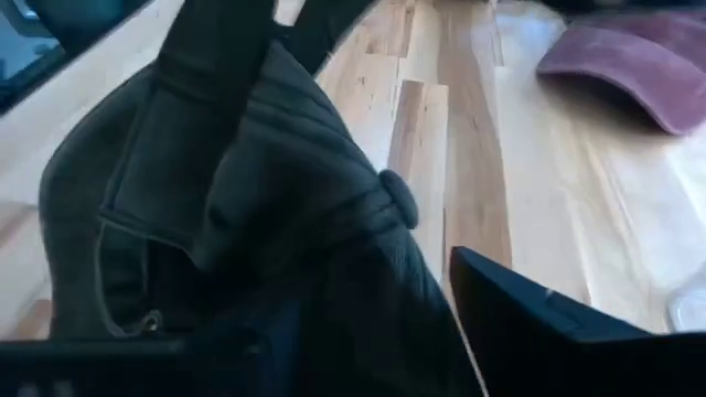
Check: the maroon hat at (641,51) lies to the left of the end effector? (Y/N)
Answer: N.
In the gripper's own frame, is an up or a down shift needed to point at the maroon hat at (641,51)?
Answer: up
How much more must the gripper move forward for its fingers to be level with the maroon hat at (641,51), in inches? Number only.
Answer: 9.3
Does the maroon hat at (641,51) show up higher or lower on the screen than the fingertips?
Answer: Higher.
